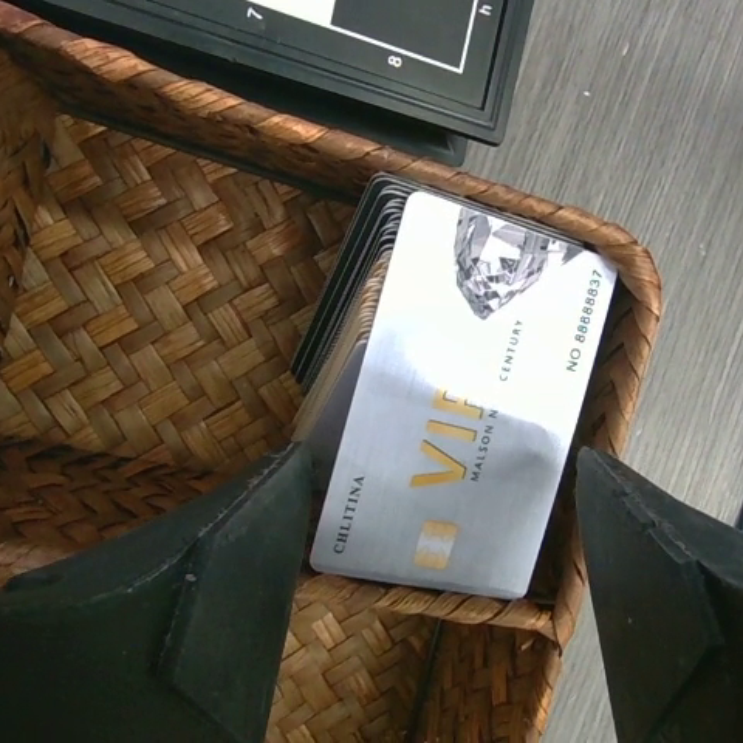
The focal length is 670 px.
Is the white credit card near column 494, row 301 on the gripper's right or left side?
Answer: right
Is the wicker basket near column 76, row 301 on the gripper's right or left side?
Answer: left
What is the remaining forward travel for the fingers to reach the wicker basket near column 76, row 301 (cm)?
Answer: 5.5
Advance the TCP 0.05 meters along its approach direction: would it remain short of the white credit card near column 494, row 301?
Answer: no
